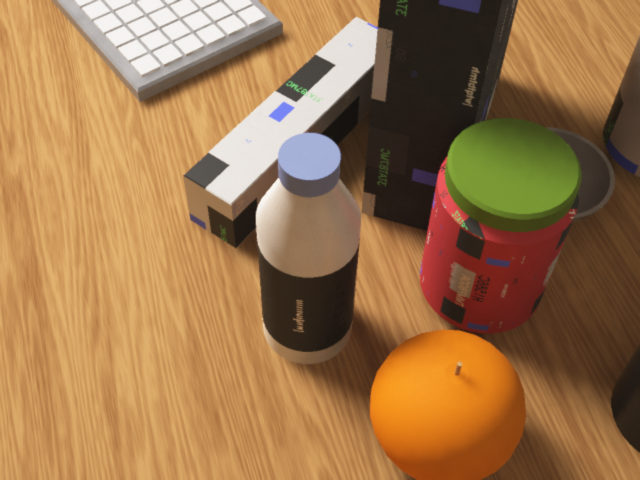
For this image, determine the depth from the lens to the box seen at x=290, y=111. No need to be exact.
60 cm
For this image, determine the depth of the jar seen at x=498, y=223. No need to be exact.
47 cm
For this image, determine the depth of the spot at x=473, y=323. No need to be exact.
54 cm
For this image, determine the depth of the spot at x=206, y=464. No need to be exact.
50 cm
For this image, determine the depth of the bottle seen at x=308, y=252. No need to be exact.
45 cm
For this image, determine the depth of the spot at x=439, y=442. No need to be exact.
44 cm
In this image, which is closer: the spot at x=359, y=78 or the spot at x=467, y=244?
The spot at x=467, y=244
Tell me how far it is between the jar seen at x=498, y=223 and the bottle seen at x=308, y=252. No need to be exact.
10 cm
